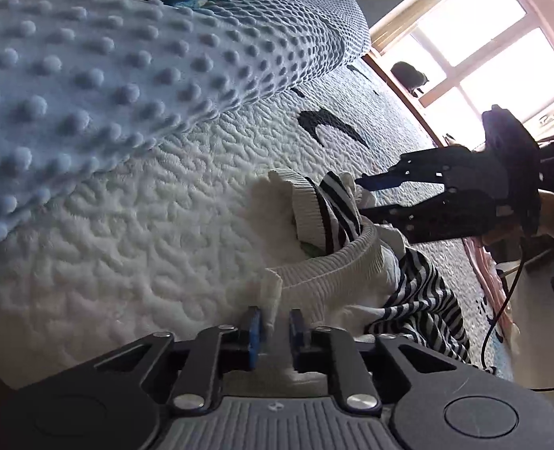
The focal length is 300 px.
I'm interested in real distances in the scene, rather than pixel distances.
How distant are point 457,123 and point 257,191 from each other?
2837 mm

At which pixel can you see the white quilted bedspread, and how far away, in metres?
(135, 246), 0.155 metres

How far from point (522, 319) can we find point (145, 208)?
1.900 m

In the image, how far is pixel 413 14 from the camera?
1743mm

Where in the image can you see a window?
[490, 49]

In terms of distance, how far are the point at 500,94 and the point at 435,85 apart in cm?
67.7

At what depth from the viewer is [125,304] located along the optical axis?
0.134 metres

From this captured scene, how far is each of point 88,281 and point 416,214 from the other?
0.856 feet

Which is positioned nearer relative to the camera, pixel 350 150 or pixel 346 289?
pixel 346 289

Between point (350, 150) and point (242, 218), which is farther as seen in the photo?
point (350, 150)

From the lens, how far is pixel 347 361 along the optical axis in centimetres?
7.5

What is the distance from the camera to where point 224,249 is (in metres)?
0.197

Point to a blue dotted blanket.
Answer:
(75, 88)

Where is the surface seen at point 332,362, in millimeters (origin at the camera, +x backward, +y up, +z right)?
(-76, -39, 16)

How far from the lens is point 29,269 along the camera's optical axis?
106 mm

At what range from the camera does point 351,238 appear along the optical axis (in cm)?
23.0

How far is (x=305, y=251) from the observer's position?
239mm

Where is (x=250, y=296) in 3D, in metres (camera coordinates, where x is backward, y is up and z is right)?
(-0.185, -0.046, -0.017)

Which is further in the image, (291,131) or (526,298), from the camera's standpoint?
(526,298)

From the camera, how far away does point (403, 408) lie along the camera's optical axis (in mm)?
52
